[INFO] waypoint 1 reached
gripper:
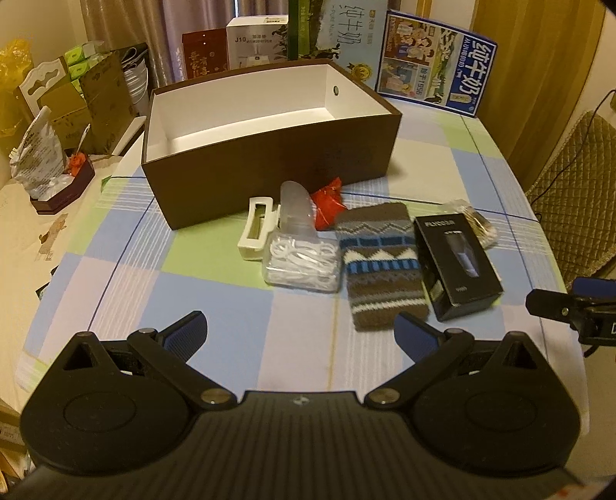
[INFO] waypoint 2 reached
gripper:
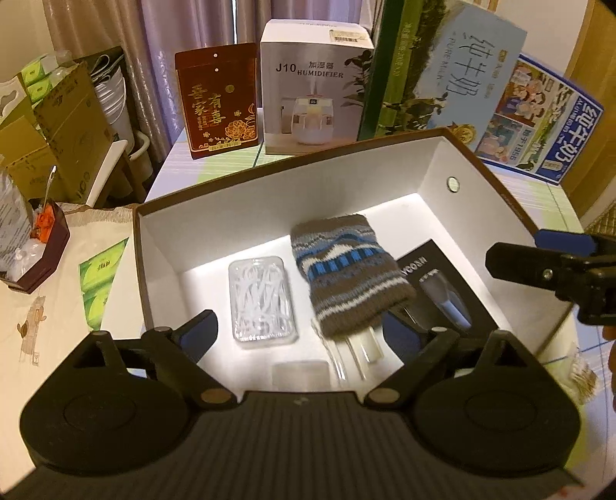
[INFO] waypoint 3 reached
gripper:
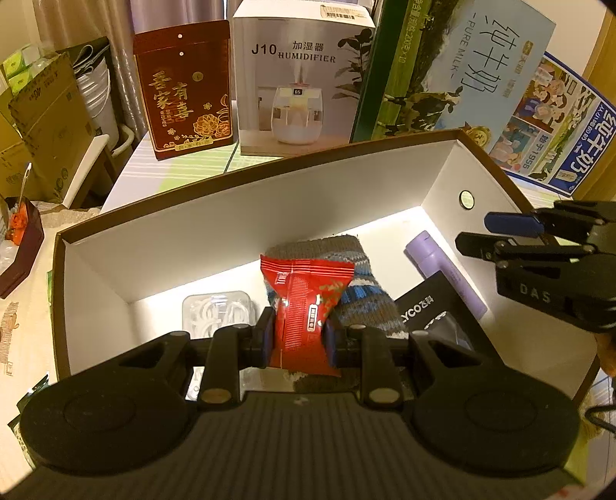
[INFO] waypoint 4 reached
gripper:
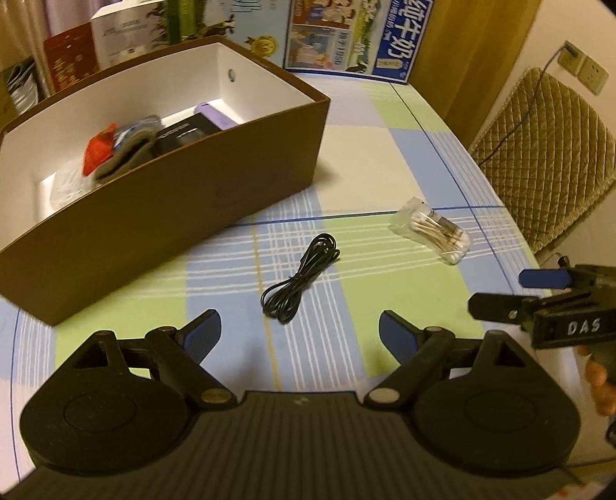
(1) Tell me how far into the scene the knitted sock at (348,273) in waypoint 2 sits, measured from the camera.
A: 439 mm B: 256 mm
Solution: B: 256 mm
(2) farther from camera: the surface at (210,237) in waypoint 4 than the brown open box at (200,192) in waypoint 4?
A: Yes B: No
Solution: A: Yes
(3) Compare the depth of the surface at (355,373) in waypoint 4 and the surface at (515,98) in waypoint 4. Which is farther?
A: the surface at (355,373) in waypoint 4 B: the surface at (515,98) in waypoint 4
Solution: B: the surface at (515,98) in waypoint 4
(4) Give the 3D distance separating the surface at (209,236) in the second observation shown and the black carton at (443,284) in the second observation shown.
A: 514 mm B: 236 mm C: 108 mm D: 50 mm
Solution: B: 236 mm
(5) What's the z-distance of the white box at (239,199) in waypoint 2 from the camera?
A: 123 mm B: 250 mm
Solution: B: 250 mm
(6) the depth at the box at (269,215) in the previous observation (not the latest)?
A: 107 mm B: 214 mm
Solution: B: 214 mm
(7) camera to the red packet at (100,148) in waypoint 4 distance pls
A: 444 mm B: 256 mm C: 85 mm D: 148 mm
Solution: B: 256 mm
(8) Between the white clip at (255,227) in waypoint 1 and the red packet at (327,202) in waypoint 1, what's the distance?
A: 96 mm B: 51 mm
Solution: A: 96 mm
